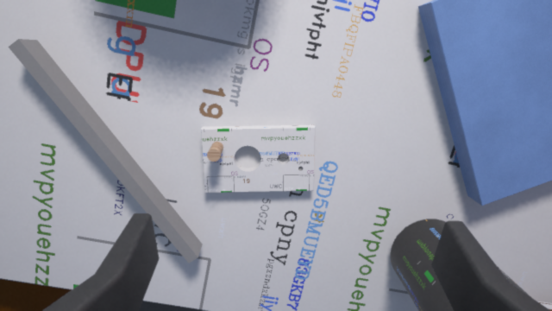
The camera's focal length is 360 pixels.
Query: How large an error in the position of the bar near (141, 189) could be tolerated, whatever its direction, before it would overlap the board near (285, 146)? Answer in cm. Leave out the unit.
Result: 3
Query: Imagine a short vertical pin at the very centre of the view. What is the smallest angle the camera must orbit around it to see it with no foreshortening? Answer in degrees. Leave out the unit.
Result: 74
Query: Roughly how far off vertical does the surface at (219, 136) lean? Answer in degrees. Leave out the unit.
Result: 90
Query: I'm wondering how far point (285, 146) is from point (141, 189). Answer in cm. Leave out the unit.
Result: 12
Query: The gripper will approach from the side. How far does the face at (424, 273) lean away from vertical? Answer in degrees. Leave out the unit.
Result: 0
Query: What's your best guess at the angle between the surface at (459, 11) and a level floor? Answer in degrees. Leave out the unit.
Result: 0
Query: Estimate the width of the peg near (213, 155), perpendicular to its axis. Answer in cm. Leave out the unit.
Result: 1
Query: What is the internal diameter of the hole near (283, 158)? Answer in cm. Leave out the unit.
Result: 1
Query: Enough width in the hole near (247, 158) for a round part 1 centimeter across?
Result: Yes
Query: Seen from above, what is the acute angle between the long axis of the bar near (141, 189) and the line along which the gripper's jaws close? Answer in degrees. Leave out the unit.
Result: 55
